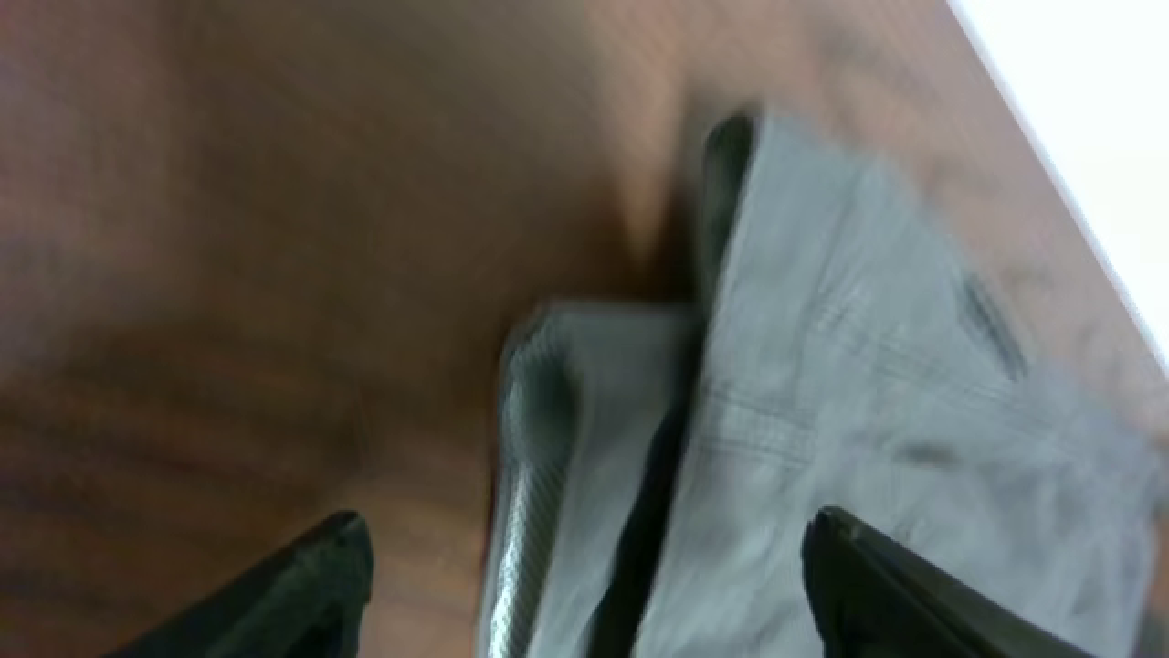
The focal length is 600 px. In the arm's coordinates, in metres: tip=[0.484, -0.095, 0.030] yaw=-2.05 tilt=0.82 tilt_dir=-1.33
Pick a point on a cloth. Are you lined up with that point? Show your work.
Cloth: at (883, 412)
Going straight down, the gripper lands at: (468, 493)
Offset right in the image ≈ 0.176 m
Offset up in the image ≈ 0.009 m
Image right, in the arm's axes = (cos(yaw), sin(yaw)) = (cos(-2.05), sin(-2.05)) = (-0.461, -0.887)
Image up, in the arm's axes = (-sin(yaw), cos(yaw)) = (0.887, -0.461)
Move = offset right × image right + offset up × image up = 0.176 × (-0.461, -0.887) + 0.009 × (0.887, -0.461) = (-0.073, -0.160) m
Goal = tip + move = (0.484, -0.095) + (-0.073, -0.160) = (0.411, -0.255) m
Distance to move = √((-0.073)² + (-0.160)²) = 0.176 m
Lined up (within 0.02 m)? 0.176 ≥ 0.02, so no
